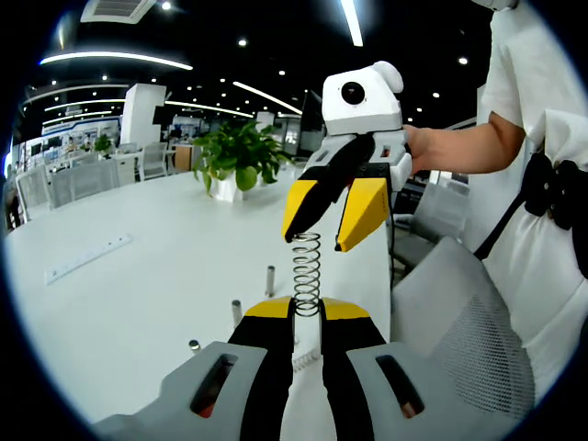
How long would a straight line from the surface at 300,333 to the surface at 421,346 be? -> Somewhere around 18.1cm.
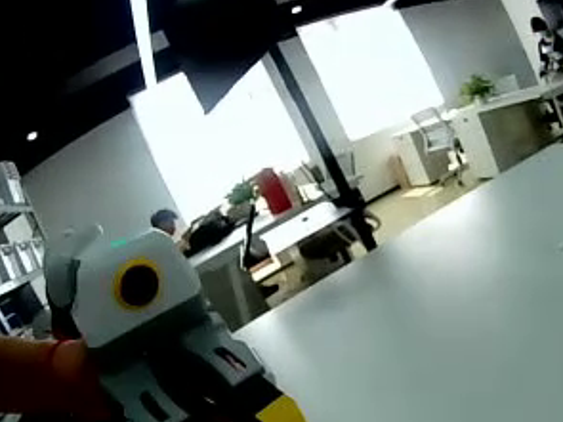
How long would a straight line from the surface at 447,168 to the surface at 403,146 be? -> Somewhere around 60.9cm.
